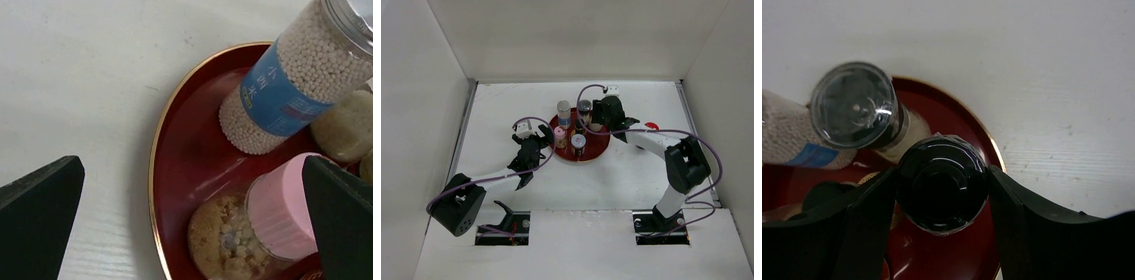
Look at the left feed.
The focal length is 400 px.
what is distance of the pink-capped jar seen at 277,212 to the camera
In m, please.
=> 0.187m
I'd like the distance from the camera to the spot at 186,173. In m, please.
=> 0.293m
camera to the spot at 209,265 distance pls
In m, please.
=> 0.252m
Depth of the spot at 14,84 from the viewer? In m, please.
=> 0.275m
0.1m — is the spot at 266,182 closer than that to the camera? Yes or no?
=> no
